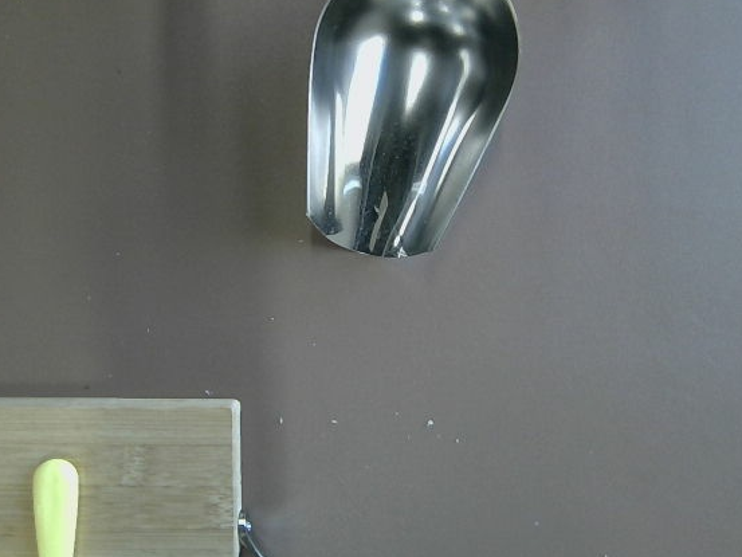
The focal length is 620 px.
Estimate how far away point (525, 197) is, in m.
0.331
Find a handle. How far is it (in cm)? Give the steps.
Location: (55, 478)
Opposite edges: (35, 520), (75, 520)
Apparent size = 75 − 35 = 40 px
Physical size ≈ 2.0 cm
Depth = focal length × physical size / apparent size = 620 × 2.0 / 40 = 31.0 cm
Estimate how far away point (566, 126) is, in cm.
33.0
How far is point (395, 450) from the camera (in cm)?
33.7
